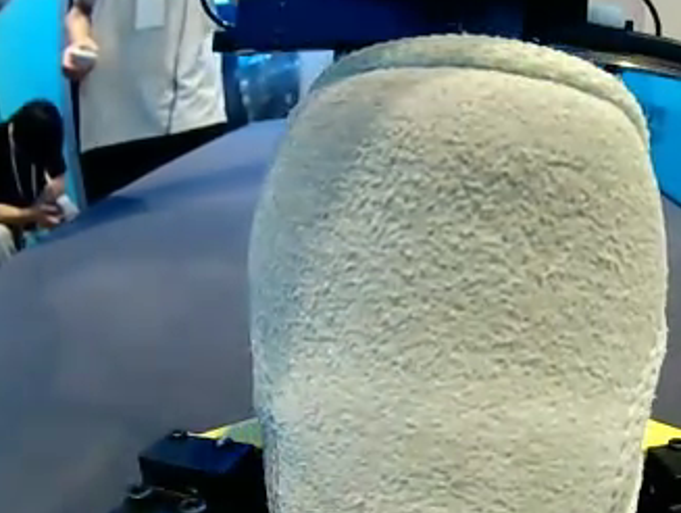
What is the depth value of the surface at (396, 213)? Answer: roughly 2.3 in
What is the depth value of the surface at (634, 59)? Answer: roughly 3.1 in
What is the depth value of the surface at (213, 391)? Answer: roughly 6.9 in
What is the depth value of the surface at (180, 393)? Answer: roughly 6.9 in
What is the depth value of the surface at (654, 409)? Answer: roughly 5.2 in
What is the depth value of the surface at (280, 180)? Answer: roughly 2.7 in
Tell me how far it is between the surface at (634, 59) and the surface at (280, 180). Answer: roughly 3.4 in
